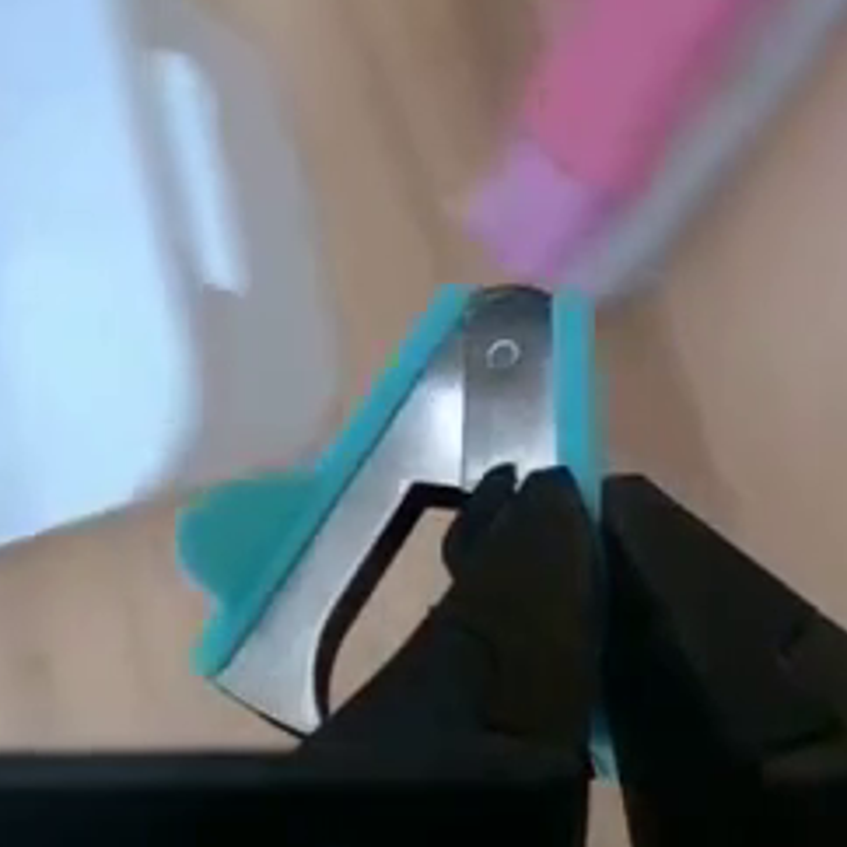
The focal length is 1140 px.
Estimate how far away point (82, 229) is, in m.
0.323
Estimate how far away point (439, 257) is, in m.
0.296
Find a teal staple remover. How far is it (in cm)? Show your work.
Position in the image: (477, 400)
Endpoints: (200, 672), (590, 342)
Apparent span = √((590 - 200)² + (672 - 342)²) = 511 px
Real span ≈ 5.5 cm
Depth = focal length · real span / apparent span = 1140 · 5.5 / 511 = 12.3 cm
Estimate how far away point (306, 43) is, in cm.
31.6
